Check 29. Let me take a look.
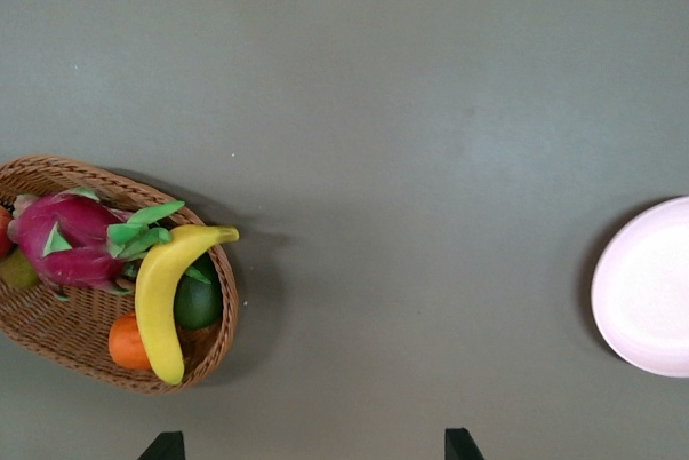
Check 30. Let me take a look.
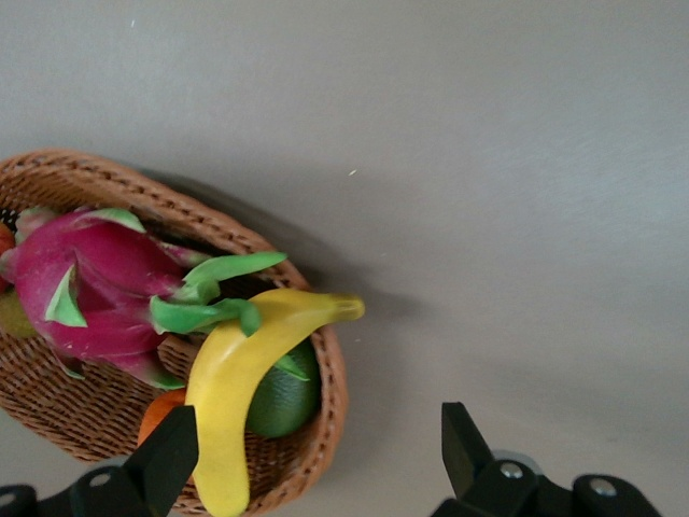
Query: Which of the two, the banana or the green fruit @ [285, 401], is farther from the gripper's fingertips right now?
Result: The green fruit
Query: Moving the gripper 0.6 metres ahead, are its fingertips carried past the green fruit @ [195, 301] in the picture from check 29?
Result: Yes
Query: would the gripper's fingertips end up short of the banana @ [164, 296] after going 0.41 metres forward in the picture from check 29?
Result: No
